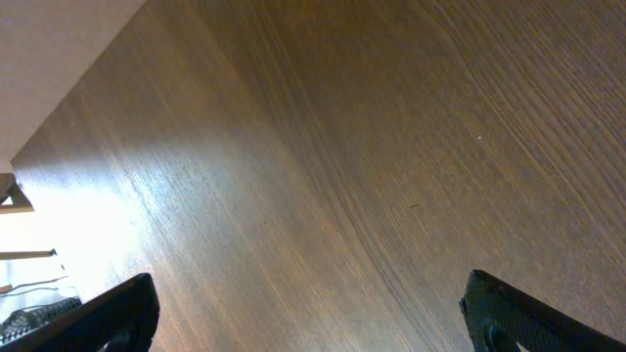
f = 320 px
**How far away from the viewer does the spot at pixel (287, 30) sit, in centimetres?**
32.3cm.

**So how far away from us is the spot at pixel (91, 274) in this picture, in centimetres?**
Its depth is about 43.2cm.

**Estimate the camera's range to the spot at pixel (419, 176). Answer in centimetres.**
That's 29.0cm.

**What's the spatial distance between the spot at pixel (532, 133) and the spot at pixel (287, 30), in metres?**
That's roughly 0.245m.

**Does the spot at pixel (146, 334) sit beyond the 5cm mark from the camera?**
Yes

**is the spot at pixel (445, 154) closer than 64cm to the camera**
Yes

